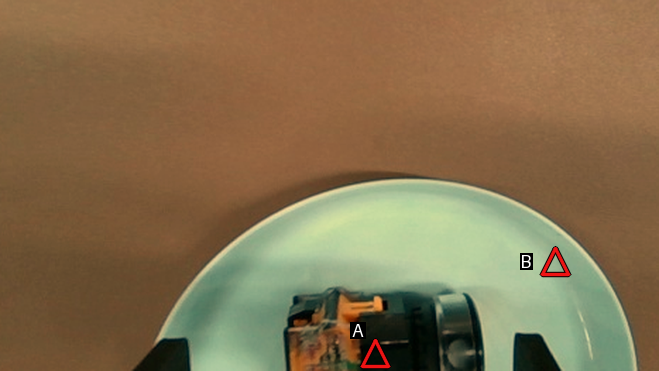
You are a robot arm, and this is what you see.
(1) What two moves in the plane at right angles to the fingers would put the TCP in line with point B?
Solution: 72 mm to the right; 13 mm up
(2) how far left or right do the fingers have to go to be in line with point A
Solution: 6 mm to the right
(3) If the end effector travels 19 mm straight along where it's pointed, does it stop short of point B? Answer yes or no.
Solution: Yes
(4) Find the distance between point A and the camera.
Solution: 180 mm
